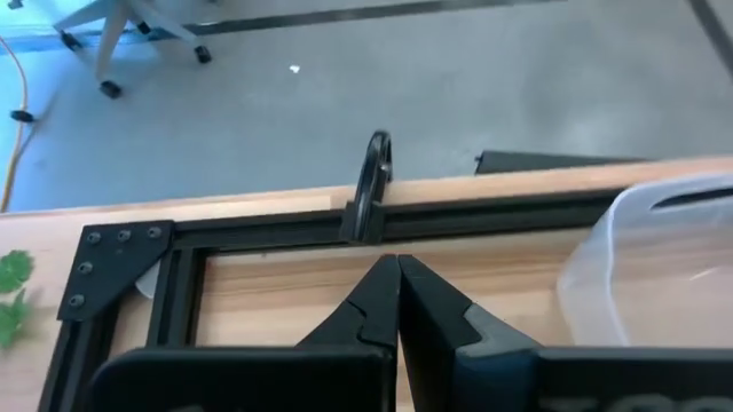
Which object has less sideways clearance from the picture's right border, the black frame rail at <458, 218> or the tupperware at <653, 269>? The tupperware.
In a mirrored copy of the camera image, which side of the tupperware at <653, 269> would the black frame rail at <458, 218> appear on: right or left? Right.
